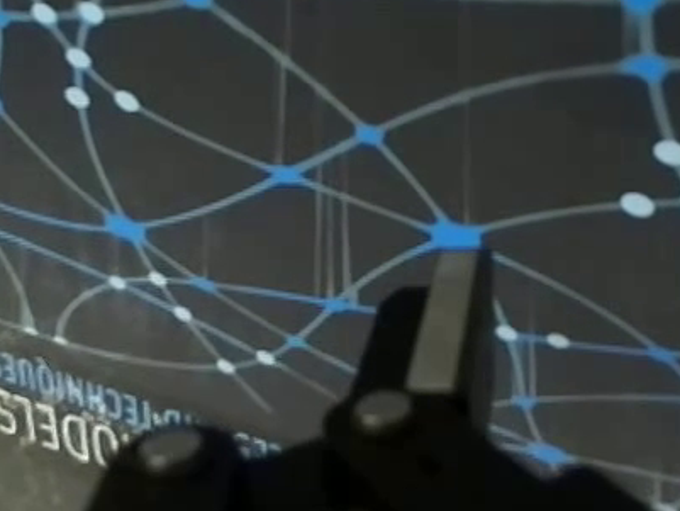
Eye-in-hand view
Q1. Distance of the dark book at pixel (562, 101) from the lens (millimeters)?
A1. 171 mm

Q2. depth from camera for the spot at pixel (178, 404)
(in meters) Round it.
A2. 0.25 m

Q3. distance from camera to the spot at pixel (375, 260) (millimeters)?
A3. 203 mm

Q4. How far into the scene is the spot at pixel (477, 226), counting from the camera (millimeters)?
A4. 189 mm

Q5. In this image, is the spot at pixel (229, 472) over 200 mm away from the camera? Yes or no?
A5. no

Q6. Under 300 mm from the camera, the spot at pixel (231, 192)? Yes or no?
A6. yes

